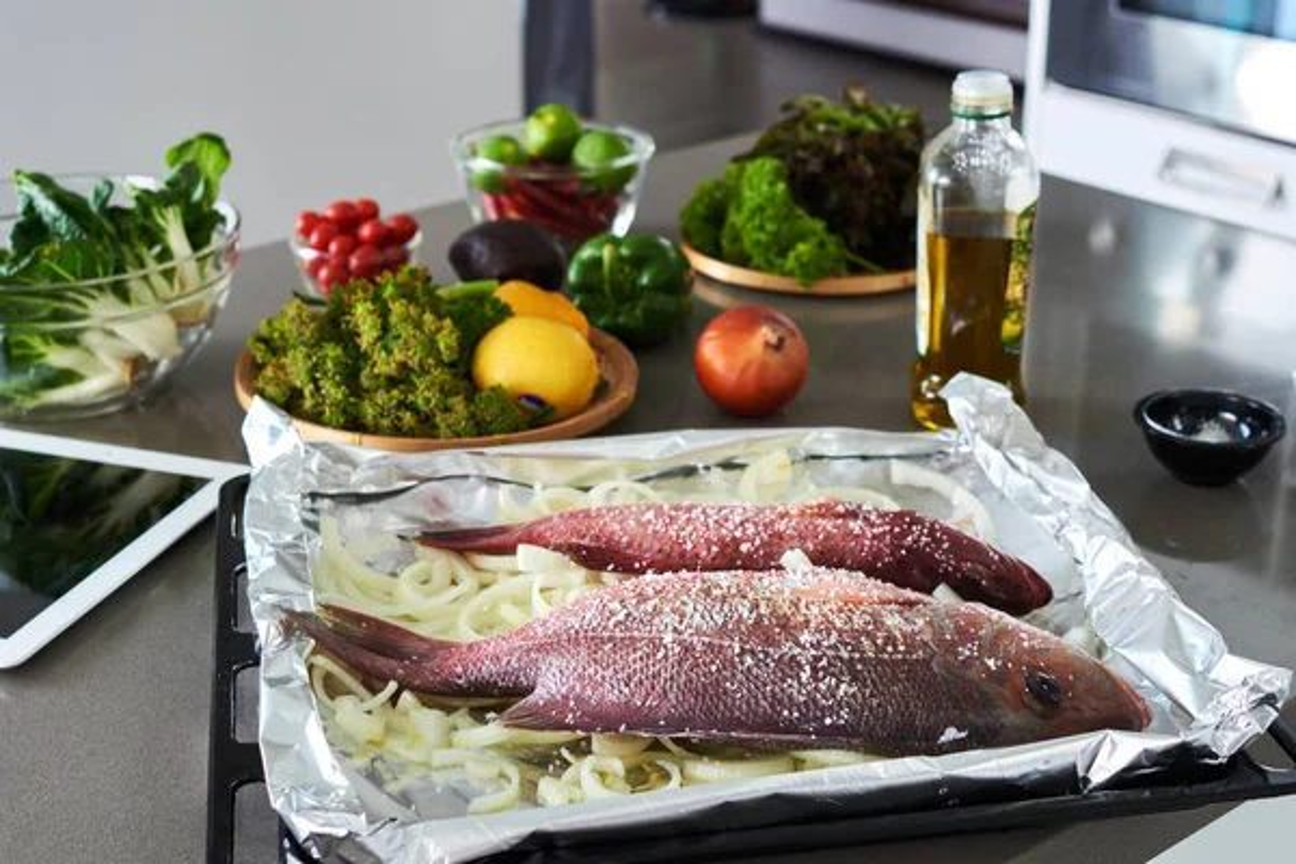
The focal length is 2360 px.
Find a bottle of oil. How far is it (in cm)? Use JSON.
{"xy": [970, 245], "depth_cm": 146.9}
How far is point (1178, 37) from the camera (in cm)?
234.1
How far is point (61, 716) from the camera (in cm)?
124.6
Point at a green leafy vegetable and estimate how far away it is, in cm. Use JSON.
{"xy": [387, 359], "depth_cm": 146.9}
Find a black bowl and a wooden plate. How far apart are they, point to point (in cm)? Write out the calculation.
Black bowl: at (1208, 433), depth ~ 144.9 cm
Wooden plate: at (562, 430), depth ~ 148.3 cm
Gap in the image plane ~ 39.8 cm
Depth gap = 148.3 - 144.9 = 3.4 cm
Distance = sqrt(gap in the image plane**2 + depth gap**2) = sqrt(39.8**2 + 3.4**2) = 39.9 cm
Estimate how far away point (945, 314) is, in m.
1.49
